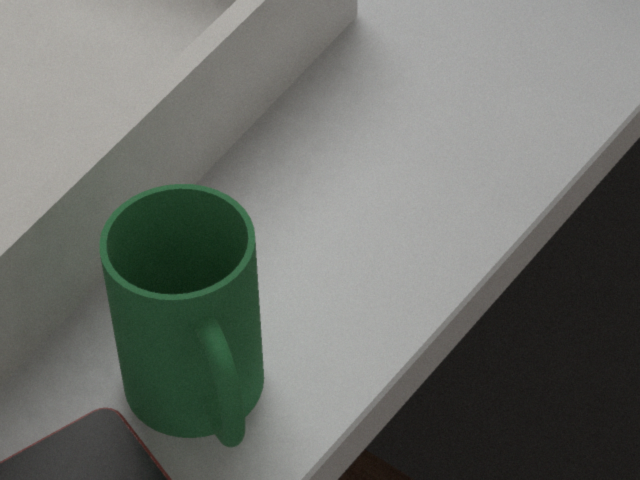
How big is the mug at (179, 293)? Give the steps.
Physical size ≈ 11.8 cm
Edge pixels: (173, 184), (189, 437)
Size in the image = sqrt((189 - 173)^2 + (437 - 184)^2) = 254 px
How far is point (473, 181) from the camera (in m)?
0.815
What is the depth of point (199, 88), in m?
0.777
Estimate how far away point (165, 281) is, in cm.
71.9
